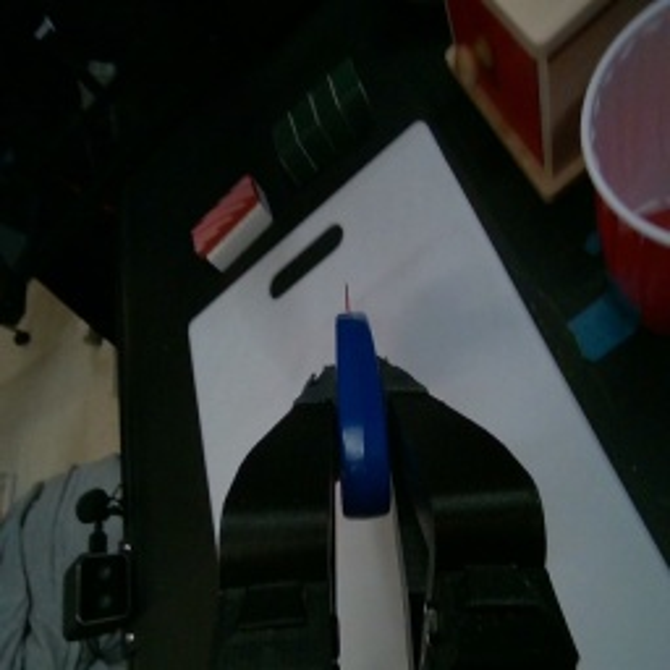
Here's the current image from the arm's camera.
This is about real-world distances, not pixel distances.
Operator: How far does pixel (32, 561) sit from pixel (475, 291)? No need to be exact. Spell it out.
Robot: Fifty-one centimetres
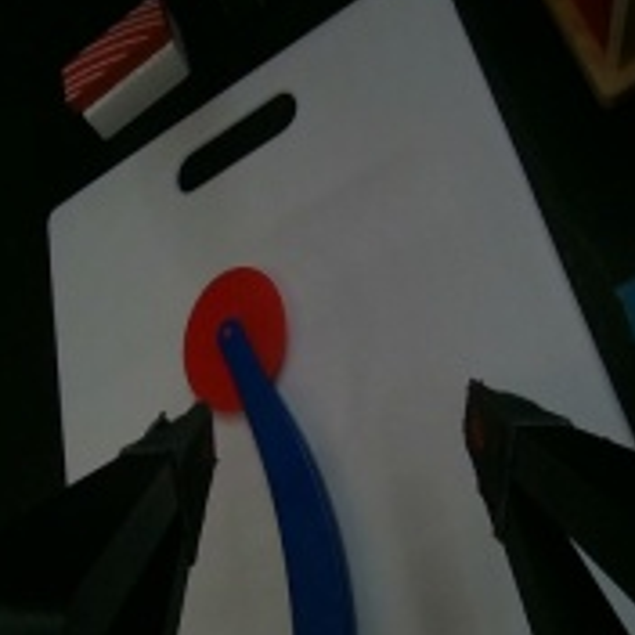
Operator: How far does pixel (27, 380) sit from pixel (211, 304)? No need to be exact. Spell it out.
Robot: Thirteen centimetres
